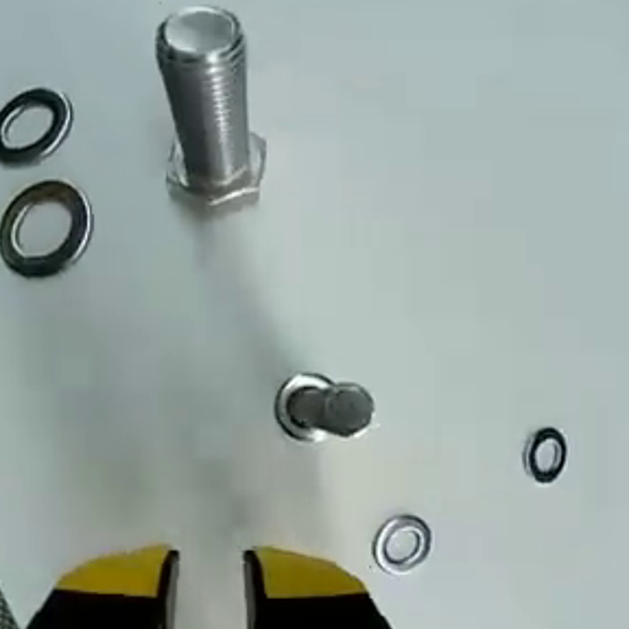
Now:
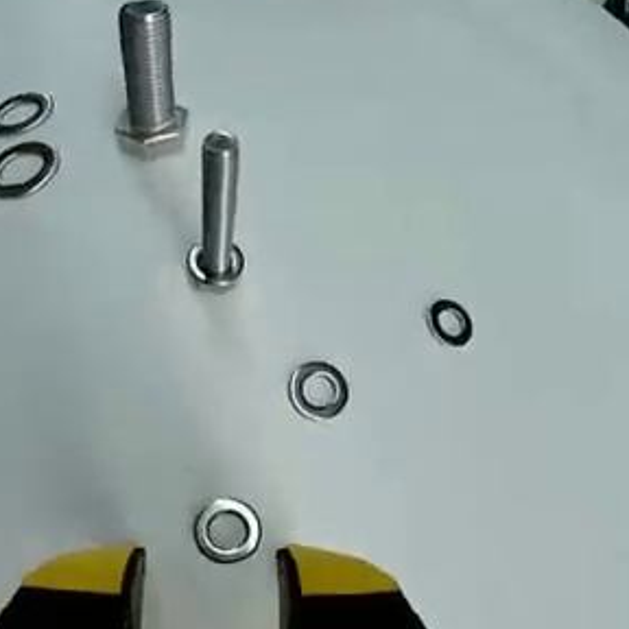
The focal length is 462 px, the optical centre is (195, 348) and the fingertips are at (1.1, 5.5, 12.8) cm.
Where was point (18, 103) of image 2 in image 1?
[26, 107]
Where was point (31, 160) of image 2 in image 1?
[55, 213]
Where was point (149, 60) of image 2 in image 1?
[215, 110]
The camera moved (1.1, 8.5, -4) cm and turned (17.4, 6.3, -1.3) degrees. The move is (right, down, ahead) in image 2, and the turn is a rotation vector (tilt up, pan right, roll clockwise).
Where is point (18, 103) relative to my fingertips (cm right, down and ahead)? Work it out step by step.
Match in image 1: (26, 107)
Lens distortion: too large to triangulate
Depth: about 21.3 cm
Right of the camera: about -9.6 cm
Down from the camera: about -13.3 cm
From the fingertips = (right, down, depth) - fingertips = (-9.6, -13.3, 21.3) - (1.1, 5.5, 12.8) = (-10.7, -18.8, 8.5) cm
Between the fingers? no
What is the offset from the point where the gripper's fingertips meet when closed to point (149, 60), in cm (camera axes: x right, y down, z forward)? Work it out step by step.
Match in image 1: (215, 110)
Lens distortion: too large to triangulate
Depth: about 14.8 cm
Right of the camera: about -1.7 cm
Down from the camera: about -10.8 cm
From the fingertips = (right, down, depth) - fingertips = (-1.7, -10.8, 14.8) - (1.1, 5.5, 12.8) = (-2.8, -16.3, 2.0) cm
Between the fingers? no
